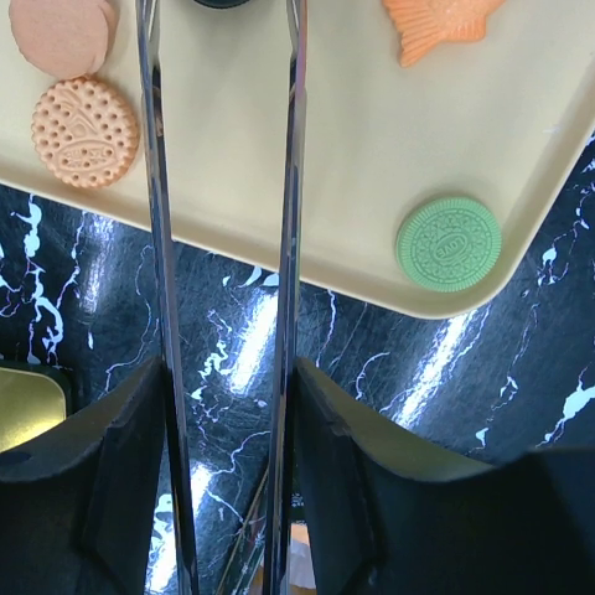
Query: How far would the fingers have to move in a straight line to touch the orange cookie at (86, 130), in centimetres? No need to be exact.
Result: 13 cm
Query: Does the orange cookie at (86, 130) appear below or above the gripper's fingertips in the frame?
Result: Above
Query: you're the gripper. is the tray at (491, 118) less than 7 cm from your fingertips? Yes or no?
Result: No
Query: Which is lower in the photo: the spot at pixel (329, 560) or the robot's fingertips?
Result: The spot at pixel (329, 560)
